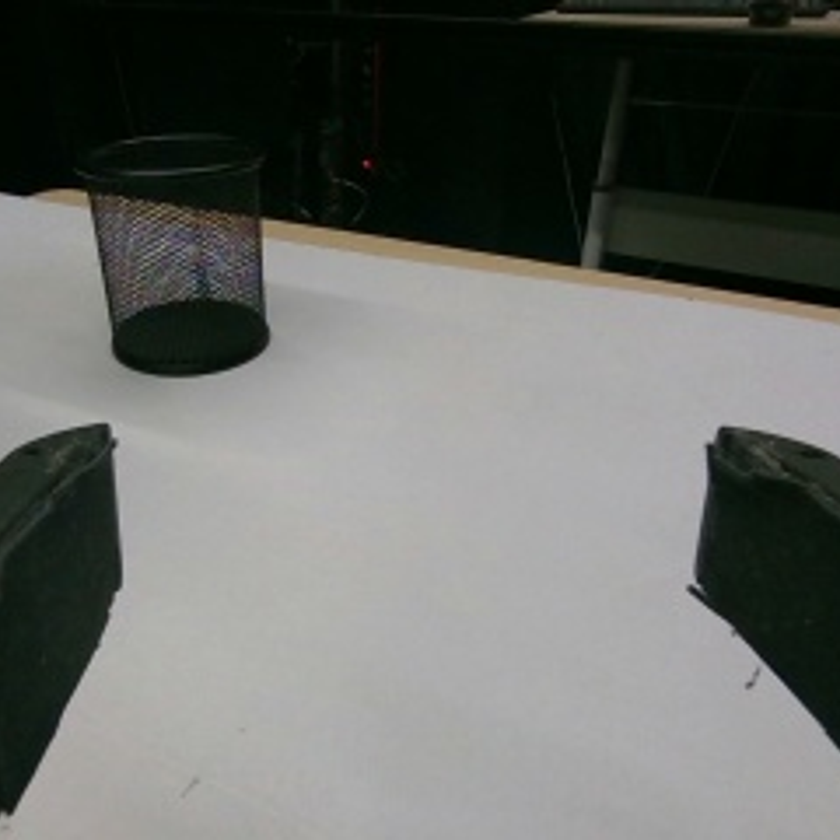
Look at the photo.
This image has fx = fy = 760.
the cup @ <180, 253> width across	7.6 centimetres
